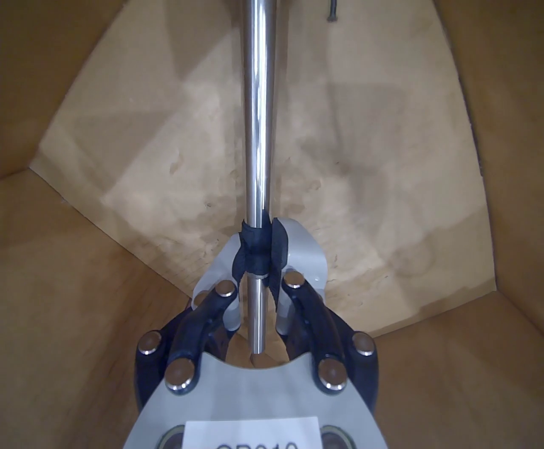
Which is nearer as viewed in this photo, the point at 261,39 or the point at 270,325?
the point at 261,39

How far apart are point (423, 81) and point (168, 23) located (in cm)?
12.0

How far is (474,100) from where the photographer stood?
0.09m

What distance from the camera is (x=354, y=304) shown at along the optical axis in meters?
0.17

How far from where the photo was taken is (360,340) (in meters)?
0.07

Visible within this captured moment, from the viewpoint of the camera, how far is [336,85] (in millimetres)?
94

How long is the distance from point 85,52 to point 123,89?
0.082ft

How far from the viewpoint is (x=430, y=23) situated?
0.256ft

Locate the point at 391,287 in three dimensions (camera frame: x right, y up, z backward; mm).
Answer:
(96, -50, -158)

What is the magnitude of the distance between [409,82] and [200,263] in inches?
6.56

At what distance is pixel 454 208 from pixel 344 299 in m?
0.10

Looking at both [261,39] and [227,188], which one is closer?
[261,39]

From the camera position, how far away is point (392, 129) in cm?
10.2

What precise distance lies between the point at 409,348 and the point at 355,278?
7.3cm

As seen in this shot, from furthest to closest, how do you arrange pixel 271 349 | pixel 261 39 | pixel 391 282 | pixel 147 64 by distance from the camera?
pixel 271 349 > pixel 391 282 > pixel 147 64 > pixel 261 39

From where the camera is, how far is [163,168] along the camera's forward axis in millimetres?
119

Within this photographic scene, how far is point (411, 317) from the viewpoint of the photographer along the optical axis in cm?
16.8

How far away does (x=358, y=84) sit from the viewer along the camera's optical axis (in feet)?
0.30

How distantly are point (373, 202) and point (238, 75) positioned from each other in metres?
0.10

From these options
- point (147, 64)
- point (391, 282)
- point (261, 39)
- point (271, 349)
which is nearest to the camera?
point (261, 39)

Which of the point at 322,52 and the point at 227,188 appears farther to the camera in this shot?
the point at 227,188

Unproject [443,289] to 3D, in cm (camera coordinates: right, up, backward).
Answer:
(13.7, -5.2, -15.5)

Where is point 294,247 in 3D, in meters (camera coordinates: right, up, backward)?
(0.012, -0.011, -0.095)
